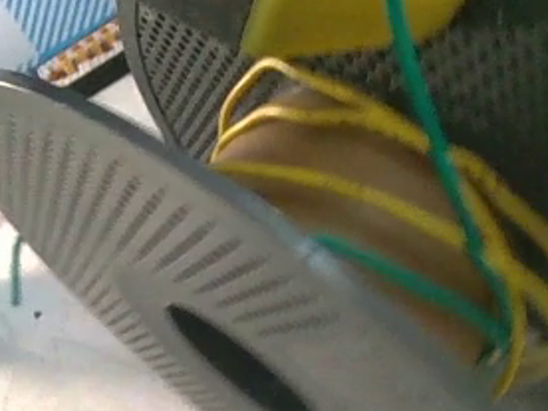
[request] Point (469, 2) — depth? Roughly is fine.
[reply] ~15 cm
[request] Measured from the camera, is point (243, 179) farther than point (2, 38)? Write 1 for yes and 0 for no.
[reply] 0
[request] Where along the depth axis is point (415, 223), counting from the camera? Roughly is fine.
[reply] ~17 cm
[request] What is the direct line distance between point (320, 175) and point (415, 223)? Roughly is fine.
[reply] ~2 cm
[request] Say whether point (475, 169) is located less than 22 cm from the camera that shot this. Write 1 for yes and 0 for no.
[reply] 1
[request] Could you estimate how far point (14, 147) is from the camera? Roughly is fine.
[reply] ~17 cm
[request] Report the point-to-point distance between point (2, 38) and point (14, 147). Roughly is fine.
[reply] ~64 cm
